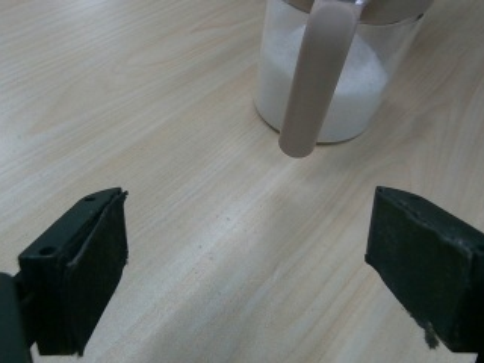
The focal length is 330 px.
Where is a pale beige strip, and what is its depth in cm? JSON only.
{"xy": [316, 83], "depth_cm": 13.3}
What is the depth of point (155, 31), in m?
0.280
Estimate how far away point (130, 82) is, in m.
0.233
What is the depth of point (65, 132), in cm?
20.0
